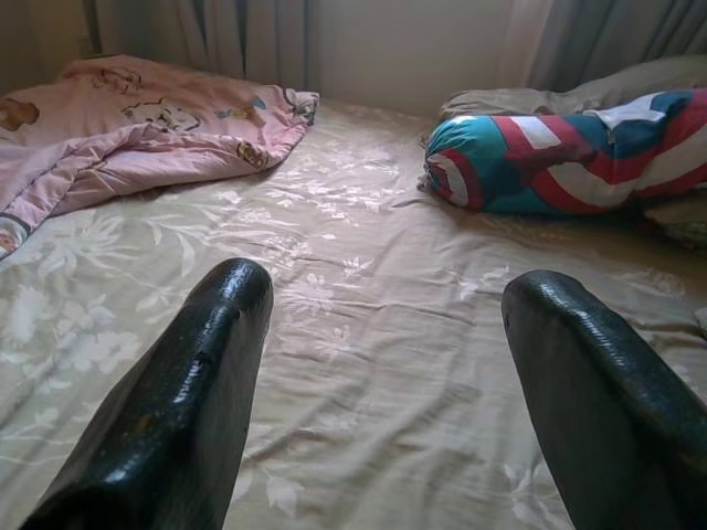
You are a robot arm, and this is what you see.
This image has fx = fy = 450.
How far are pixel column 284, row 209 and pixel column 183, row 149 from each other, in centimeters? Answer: A string stretched from pixel column 284, row 209 to pixel column 183, row 149 would measure 23.8 centimeters.
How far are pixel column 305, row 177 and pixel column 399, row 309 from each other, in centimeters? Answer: A string stretched from pixel column 305, row 177 to pixel column 399, row 309 would measure 42.6 centimeters.
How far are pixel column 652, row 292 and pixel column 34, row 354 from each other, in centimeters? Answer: A string stretched from pixel column 652, row 292 to pixel column 34, row 354 would measure 94.3 centimeters.
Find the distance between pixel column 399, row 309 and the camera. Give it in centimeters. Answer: The distance from the camera to pixel column 399, row 309 is 66.5 centimeters.
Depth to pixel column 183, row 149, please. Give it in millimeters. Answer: Along the camera's viewing axis, pixel column 183, row 149 is 872 millimeters out.
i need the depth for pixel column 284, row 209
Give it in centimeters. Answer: The camera sees pixel column 284, row 209 at a depth of 84.3 centimeters.
